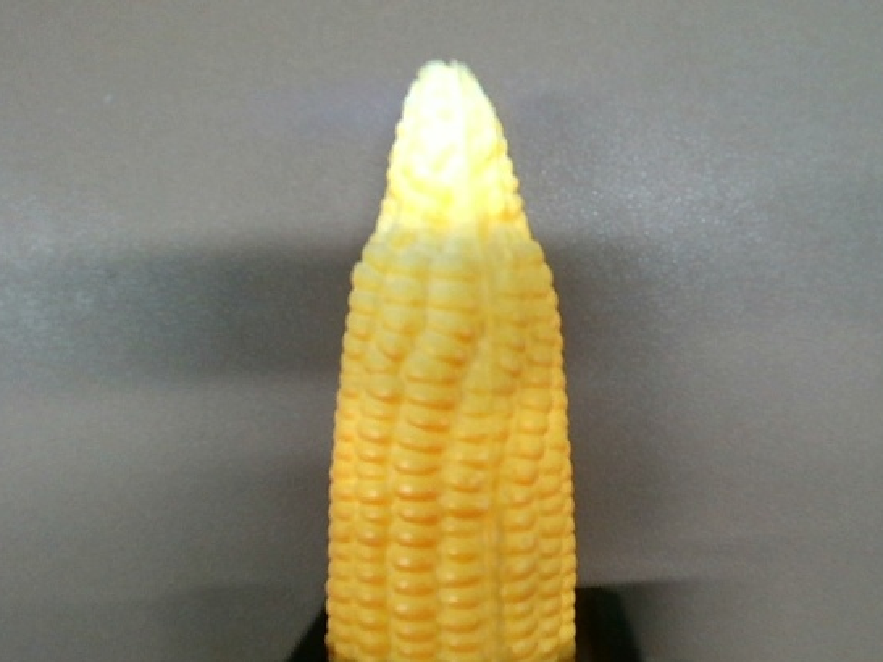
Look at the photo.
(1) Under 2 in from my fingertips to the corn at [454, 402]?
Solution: No.
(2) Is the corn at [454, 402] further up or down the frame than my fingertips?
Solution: Up.
